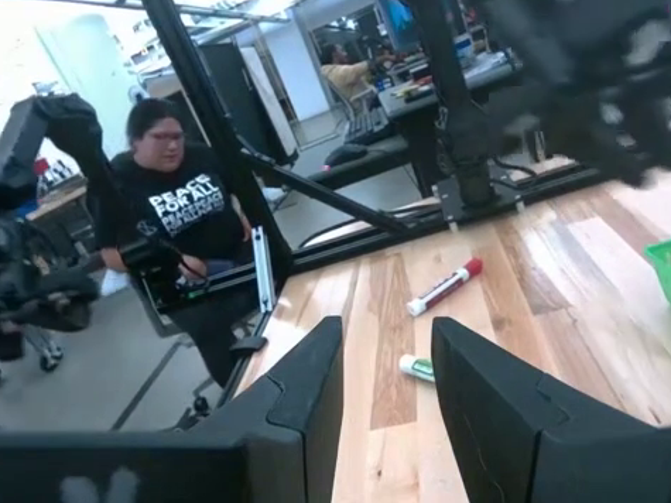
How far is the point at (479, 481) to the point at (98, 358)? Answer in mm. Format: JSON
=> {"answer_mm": 3508}
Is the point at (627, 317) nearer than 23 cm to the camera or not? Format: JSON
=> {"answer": false}
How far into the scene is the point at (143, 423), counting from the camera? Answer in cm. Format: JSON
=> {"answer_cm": 219.4}
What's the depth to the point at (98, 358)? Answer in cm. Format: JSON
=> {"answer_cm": 310.9}
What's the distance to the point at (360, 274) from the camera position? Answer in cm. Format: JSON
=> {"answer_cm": 73.4}
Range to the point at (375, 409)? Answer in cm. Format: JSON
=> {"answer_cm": 45.1}
